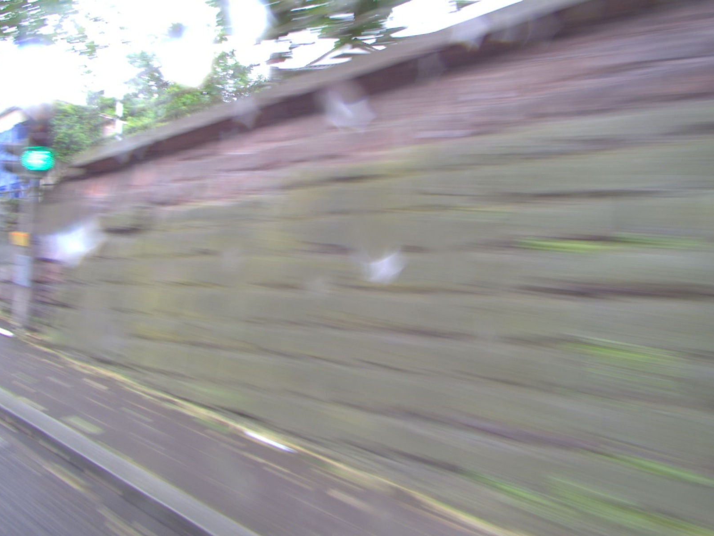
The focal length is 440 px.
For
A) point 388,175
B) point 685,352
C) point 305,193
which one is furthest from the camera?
point 305,193

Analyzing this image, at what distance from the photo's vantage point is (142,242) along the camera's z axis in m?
4.93

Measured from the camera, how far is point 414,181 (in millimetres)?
3448

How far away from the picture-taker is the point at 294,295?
3.72 m

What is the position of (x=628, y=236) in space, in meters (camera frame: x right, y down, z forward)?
(1.59, -0.17, 2.69)

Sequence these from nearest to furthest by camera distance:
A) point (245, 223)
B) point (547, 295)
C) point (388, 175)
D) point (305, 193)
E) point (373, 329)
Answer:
point (547, 295), point (373, 329), point (388, 175), point (305, 193), point (245, 223)

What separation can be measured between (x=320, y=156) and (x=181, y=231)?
1.83m

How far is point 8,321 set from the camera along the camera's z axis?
6.76 metres

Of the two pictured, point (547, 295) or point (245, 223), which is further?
point (245, 223)

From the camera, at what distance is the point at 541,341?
277cm

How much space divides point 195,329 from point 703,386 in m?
3.84

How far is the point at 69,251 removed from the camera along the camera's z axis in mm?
5621

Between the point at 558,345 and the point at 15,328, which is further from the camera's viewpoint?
the point at 15,328

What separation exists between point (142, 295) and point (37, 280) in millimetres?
3095

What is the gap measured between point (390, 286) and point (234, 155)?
2.35 m

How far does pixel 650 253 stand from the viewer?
2.61m

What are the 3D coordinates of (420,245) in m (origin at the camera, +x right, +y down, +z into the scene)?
(0.47, -0.16, 3.31)

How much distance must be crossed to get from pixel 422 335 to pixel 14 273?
23.7 ft

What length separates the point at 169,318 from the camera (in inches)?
175

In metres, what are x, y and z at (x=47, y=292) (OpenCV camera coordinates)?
(-4.64, 0.36, 6.34)

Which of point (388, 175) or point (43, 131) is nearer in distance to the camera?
point (388, 175)

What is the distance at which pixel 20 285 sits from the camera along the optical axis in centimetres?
620

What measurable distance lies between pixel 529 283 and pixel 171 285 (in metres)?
3.50
